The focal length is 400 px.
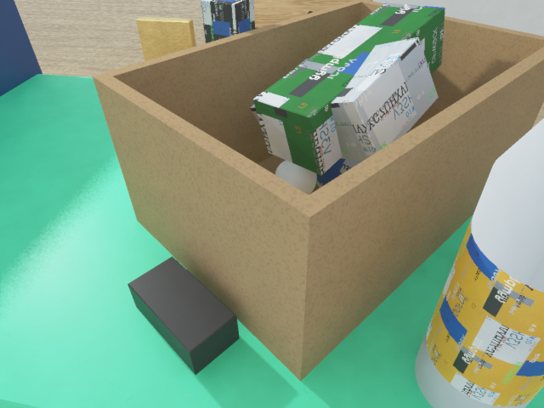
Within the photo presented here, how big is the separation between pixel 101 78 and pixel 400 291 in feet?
1.085

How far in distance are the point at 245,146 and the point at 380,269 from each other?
25.6 cm

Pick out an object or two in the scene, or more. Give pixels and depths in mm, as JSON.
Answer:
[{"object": "box", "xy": [328, 74], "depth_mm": 371}]

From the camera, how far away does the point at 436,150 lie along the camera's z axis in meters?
0.284

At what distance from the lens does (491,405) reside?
10.11 inches

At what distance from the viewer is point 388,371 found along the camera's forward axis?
317 millimetres

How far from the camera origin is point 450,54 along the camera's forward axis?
481mm

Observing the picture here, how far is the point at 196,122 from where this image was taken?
439 mm

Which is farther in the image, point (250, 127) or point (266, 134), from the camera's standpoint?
point (250, 127)

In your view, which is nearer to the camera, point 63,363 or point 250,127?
point 63,363

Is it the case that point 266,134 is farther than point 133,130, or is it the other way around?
point 266,134

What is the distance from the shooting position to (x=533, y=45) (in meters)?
0.414

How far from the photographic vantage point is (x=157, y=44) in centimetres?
154.7

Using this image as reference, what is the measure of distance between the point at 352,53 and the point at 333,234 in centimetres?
23.1

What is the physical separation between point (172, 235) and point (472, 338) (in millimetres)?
265

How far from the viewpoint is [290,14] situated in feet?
6.100

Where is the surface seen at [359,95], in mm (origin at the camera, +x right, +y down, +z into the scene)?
(70, -87, 321)

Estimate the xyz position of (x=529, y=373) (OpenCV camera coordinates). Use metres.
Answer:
(0.147, 0.097, 0.229)
